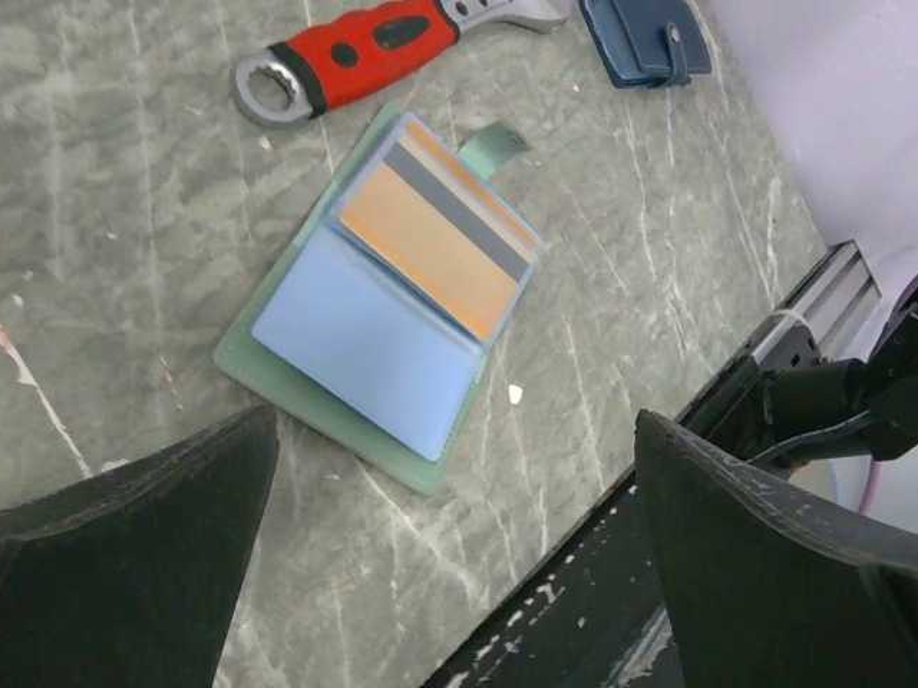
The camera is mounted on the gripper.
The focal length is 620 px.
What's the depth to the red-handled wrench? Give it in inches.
approx. 11.1 inches
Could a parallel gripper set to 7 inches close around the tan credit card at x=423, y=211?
yes
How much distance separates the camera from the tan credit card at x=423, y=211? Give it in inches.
approx. 10.9 inches
